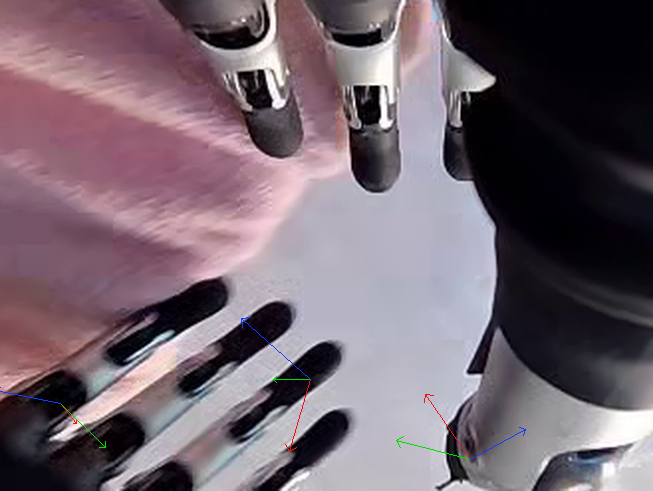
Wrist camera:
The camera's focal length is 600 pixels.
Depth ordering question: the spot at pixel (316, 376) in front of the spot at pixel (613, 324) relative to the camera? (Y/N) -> N
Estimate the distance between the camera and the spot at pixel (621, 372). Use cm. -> About 7.0 centimetres
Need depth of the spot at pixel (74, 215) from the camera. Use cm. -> About 22.3 centimetres
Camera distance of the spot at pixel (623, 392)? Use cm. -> About 7.4 centimetres
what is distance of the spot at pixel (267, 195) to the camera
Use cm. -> About 21.3 centimetres
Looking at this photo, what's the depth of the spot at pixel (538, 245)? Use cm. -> About 6.4 centimetres
